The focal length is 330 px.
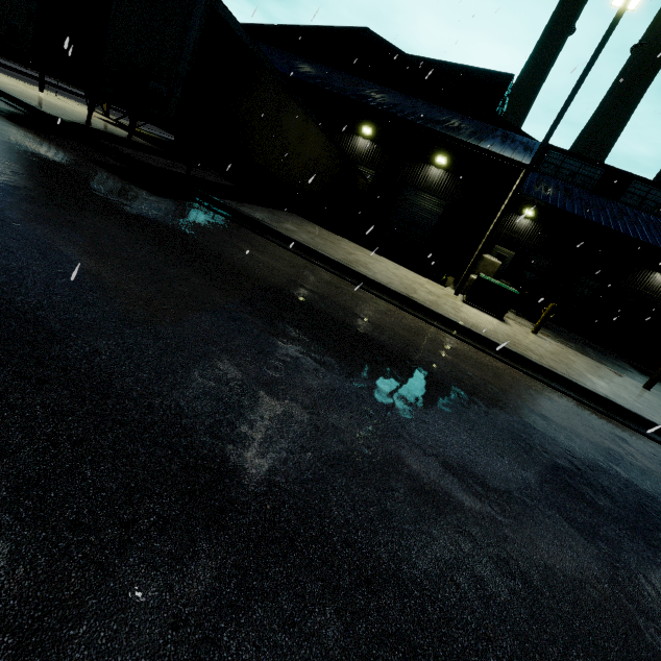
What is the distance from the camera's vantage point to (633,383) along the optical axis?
1095 centimetres

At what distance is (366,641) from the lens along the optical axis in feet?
5.69

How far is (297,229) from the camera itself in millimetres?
11279

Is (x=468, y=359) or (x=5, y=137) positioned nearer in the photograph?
(x=468, y=359)

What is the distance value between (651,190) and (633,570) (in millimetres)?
30879

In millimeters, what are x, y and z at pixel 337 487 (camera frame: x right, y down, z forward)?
(53, 1206, 2560)

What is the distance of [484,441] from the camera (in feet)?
13.5

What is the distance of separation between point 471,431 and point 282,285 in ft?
13.3

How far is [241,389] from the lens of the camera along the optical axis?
3.14m

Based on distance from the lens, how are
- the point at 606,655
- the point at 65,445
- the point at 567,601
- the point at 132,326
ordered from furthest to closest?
the point at 132,326 → the point at 567,601 → the point at 606,655 → the point at 65,445

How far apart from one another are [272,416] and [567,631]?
2576 mm

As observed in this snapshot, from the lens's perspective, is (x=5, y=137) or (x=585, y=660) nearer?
(x=585, y=660)

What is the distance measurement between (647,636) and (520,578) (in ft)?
3.41

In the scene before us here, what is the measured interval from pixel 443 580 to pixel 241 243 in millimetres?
7311

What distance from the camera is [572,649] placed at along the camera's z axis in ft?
7.07

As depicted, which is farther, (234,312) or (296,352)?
(234,312)

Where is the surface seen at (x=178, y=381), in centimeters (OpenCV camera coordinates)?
(-132, 44, 290)

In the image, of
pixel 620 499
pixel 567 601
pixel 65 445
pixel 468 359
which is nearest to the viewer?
pixel 65 445

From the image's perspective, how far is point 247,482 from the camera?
7.51 feet

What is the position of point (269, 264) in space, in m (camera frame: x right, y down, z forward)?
(-1.32, -1.43, 7.24)

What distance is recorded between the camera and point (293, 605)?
5.75 ft

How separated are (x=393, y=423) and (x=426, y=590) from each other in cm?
166

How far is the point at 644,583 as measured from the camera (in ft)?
9.78
